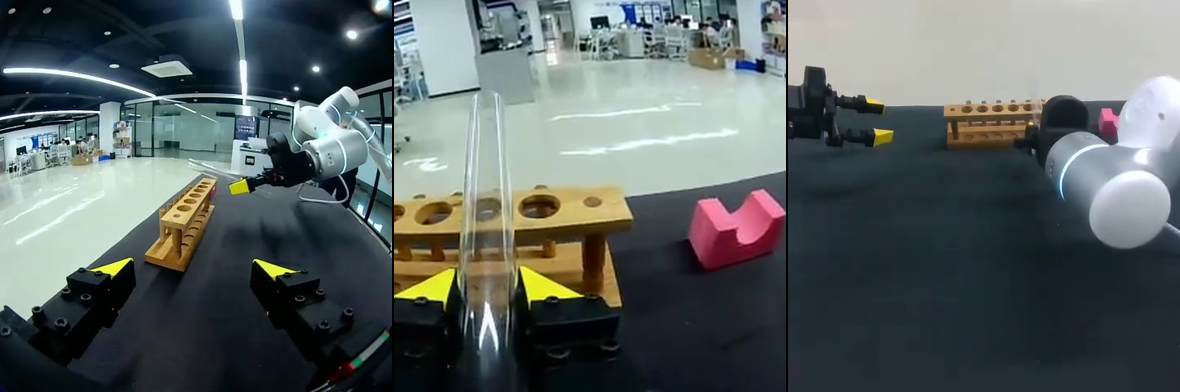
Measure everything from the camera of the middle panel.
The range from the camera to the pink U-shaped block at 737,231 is 22.1 cm.
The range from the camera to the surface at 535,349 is 7.0 cm.
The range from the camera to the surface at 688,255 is 23.7 cm.
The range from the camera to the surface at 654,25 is 557.5 cm.
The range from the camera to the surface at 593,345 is 7.5 cm.
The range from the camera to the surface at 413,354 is 5.8 cm.
